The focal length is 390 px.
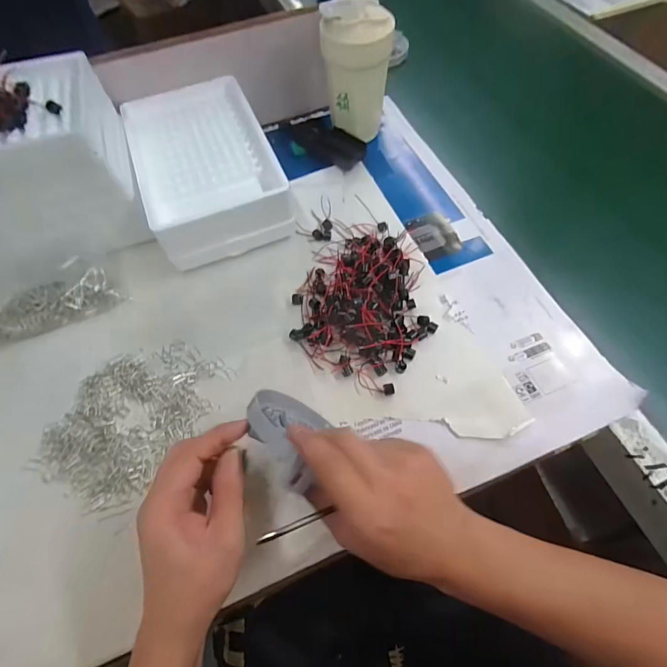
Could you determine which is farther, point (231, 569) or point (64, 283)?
point (64, 283)

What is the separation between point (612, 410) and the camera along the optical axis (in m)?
0.362

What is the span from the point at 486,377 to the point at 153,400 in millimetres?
345

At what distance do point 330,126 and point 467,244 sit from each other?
272 millimetres

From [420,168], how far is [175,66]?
0.355 m

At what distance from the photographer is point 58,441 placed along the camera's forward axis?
14.89 inches

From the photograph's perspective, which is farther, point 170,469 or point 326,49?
point 326,49

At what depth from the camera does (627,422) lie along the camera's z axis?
36.7 centimetres

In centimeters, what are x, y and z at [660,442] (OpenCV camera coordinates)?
(30.4, 10.1, 35.9)

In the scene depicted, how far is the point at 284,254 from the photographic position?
0.480 meters

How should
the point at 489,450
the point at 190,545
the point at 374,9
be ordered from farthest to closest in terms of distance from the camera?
the point at 374,9, the point at 489,450, the point at 190,545

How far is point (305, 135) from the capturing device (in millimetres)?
573

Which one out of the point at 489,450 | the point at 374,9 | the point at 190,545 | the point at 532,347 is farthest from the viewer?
the point at 374,9

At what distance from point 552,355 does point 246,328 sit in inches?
13.11

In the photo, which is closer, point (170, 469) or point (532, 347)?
point (170, 469)

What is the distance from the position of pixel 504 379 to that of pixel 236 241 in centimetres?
34.2

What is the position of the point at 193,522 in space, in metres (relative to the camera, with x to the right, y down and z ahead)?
(-0.094, 0.126, 0.257)

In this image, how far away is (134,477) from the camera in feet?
1.192

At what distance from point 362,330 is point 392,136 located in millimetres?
327

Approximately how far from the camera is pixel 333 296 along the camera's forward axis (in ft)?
1.401

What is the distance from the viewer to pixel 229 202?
0.437m

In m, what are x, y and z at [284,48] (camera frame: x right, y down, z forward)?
(-0.068, -0.398, 0.539)

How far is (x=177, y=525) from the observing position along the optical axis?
249mm
